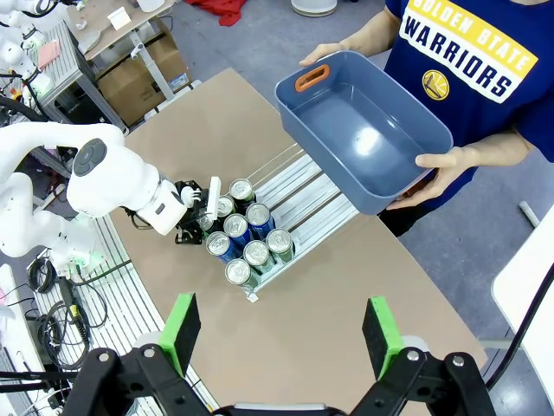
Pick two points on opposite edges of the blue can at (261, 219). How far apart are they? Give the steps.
True size ≈ 4.7 cm
Endpoints: (251, 226), (270, 214)
Size in the image = √((270 − 251)² + (226 − 214)²) = 22 px
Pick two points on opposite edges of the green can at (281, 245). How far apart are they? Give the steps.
True size ≈ 4.9 cm
Endpoints: (270, 251), (292, 240)
Size in the image = √((292 − 270)² + (251 − 240)²) = 25 px
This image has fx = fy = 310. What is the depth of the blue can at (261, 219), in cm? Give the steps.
Depth = focal length × true size / size in the image = 310 × 4.7 / 22 = 66.2 cm
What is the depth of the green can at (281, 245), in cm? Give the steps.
Depth = focal length × true size / size in the image = 310 × 4.9 / 25 = 60.8 cm
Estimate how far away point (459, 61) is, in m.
0.446
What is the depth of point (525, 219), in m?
1.554
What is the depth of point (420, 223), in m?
1.655
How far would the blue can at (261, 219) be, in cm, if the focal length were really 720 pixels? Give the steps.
Depth = focal length × true size / size in the image = 720 × 4.7 / 22 = 153.8 cm
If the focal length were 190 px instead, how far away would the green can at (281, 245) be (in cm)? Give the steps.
Depth = focal length × true size / size in the image = 190 × 4.9 / 25 = 37.2 cm
